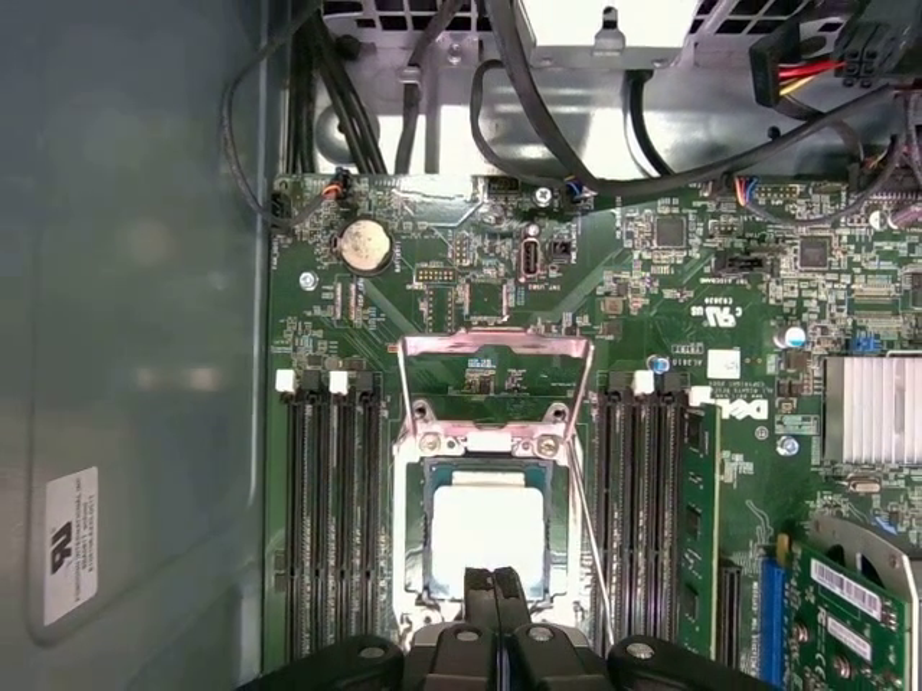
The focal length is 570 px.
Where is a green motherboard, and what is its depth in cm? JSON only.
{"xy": [702, 315], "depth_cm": 22.9}
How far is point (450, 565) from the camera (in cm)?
22.0
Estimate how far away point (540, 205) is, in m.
0.230
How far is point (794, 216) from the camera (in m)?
0.229
